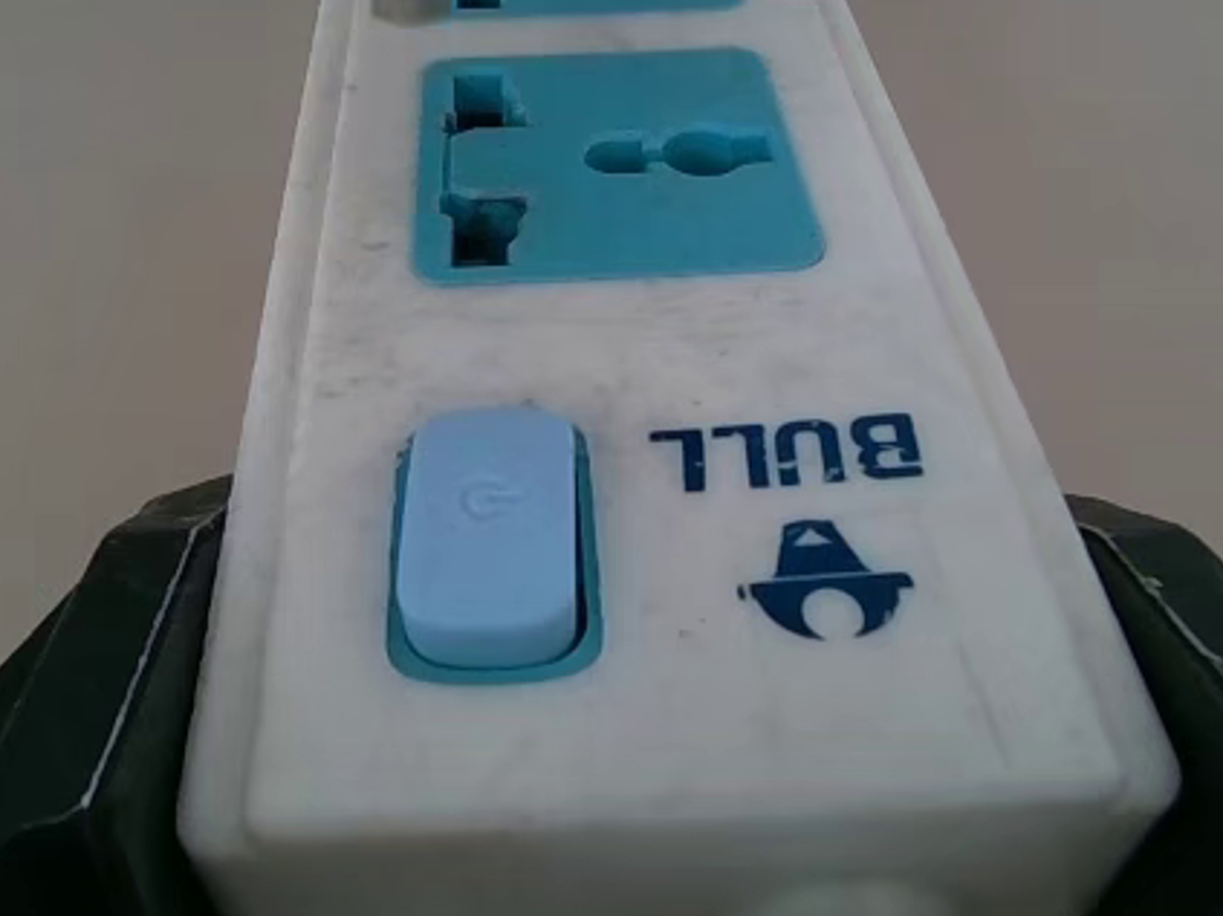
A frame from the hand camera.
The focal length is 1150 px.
1. Sliding a ruler held flat across the picture from its bottom edge upward, which of the blue button at pixel <490, 599> or the power strip does the ruler reach first?
The blue button
2. If the photo is revealed on screen with a downward wipe, which of the power strip or the blue button at pixel <490, 599> shows up first?
The power strip
